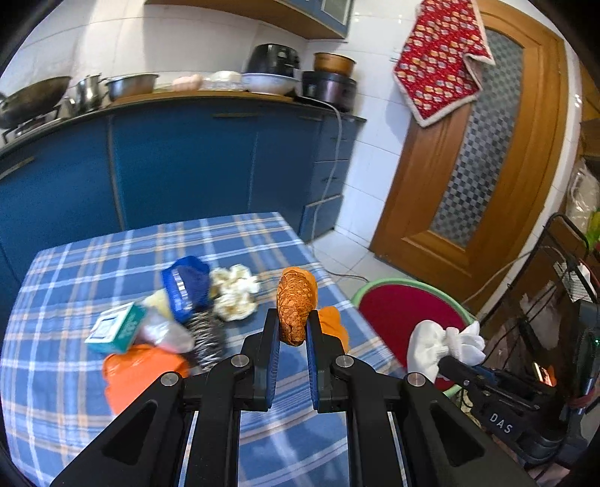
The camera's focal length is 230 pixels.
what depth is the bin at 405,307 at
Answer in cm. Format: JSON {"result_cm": 43.5}
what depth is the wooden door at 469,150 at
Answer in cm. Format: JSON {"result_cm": 81.6}
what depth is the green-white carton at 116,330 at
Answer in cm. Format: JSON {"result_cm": 15.4}
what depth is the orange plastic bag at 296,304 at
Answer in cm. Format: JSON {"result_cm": 11.6}
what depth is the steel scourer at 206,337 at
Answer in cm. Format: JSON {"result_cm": 19.9}
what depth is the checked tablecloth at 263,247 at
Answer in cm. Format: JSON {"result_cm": 38.6}
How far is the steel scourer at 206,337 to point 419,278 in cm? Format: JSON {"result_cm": 136.5}
